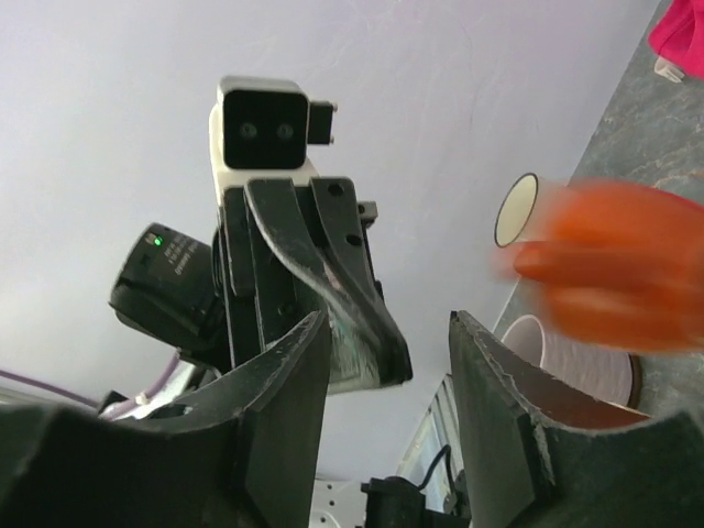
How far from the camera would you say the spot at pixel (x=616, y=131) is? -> Somewhere near 55.4 cm.
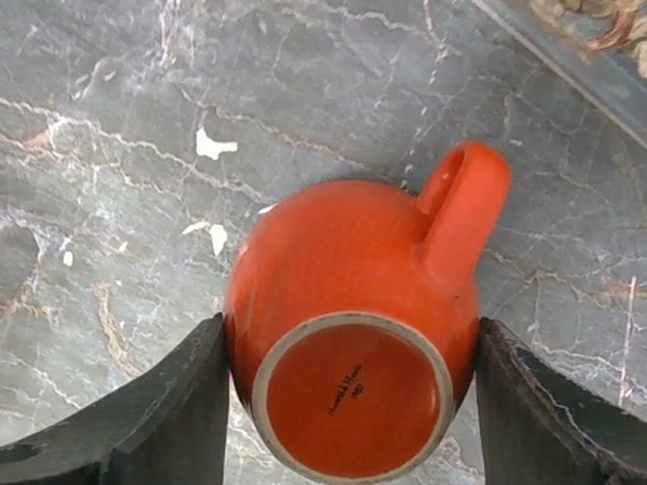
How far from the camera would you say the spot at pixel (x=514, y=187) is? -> Somewhere near 17.0 cm.
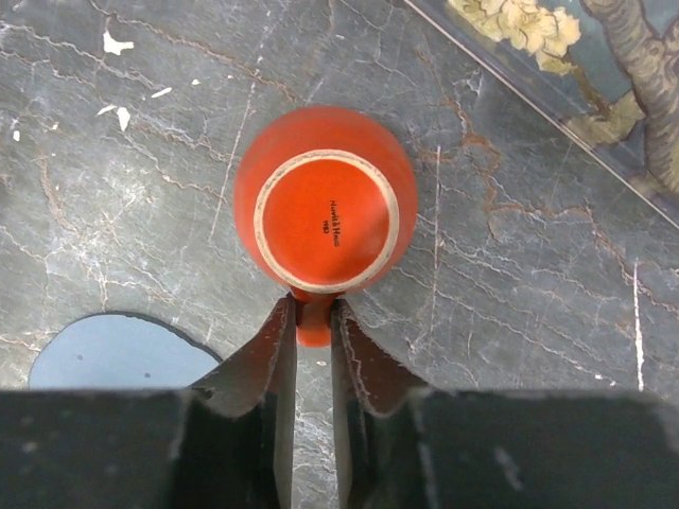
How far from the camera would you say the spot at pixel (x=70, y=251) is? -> Somewhere near 17.8 cm.
